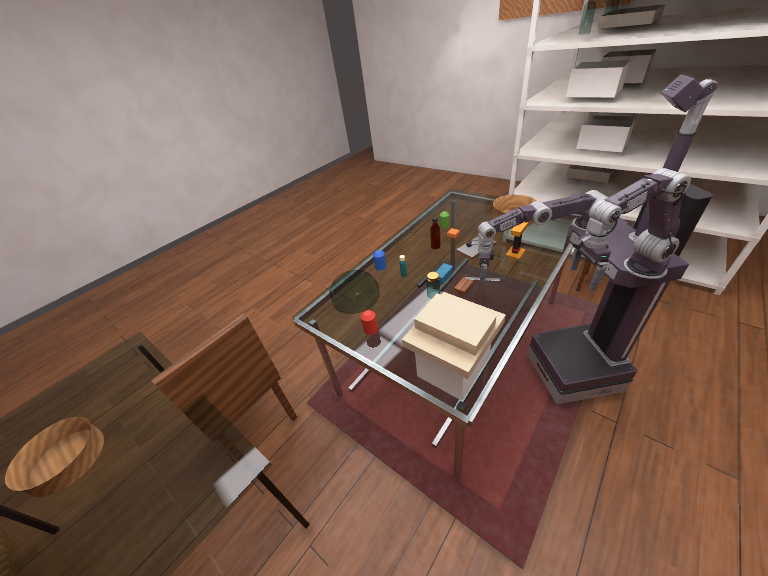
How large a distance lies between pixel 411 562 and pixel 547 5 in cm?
468.8

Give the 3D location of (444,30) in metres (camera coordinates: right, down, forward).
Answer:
(0.735, -3.128, 3.948)

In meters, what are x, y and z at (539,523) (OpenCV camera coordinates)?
(0.748, 1.132, 1.563)

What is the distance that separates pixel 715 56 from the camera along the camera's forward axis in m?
2.797

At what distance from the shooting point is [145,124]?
3719 millimetres

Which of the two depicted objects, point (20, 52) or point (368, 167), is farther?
point (368, 167)

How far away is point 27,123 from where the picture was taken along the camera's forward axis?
9.954ft

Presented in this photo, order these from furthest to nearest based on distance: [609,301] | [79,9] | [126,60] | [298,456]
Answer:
[126,60], [79,9], [298,456], [609,301]

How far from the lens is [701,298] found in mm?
2490

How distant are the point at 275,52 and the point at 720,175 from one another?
5181 millimetres

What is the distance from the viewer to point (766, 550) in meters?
1.396

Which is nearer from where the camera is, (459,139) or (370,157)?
(459,139)

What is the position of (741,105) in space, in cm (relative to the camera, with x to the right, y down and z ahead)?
(215.4, -110.0, 195.8)

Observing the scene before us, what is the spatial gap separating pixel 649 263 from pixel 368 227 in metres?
3.014

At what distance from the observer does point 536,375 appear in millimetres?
2138

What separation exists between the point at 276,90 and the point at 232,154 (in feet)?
3.883

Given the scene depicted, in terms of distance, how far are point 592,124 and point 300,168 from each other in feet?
14.289

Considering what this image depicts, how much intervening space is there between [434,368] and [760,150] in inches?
118.08

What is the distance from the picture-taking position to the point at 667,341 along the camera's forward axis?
2.239 metres

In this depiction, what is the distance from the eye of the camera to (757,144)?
93.89 inches

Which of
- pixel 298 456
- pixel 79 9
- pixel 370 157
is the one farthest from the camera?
pixel 370 157

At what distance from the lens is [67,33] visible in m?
3.050

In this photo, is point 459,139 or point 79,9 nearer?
point 79,9
